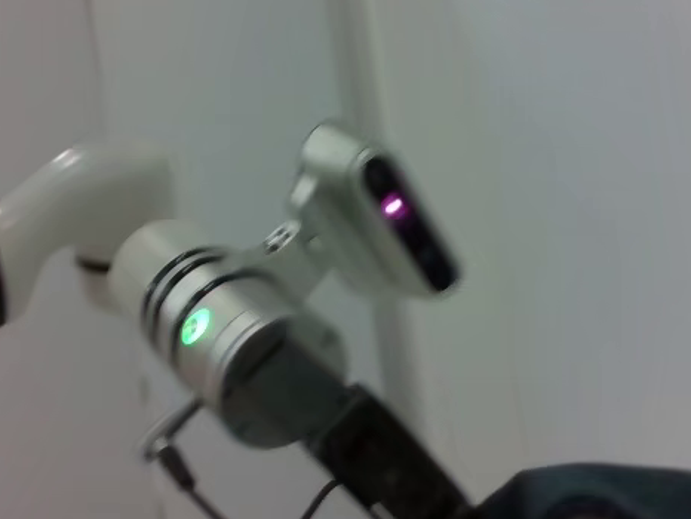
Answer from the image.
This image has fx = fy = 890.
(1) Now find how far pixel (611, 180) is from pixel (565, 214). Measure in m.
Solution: around 0.085 m
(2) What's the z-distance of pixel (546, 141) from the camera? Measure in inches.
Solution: around 33.0 in
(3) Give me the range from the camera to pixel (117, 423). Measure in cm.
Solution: around 136.7 cm
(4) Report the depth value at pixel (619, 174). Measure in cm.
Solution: around 73.1 cm
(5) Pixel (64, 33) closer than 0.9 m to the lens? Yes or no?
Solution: no
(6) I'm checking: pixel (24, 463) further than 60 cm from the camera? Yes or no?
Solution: yes
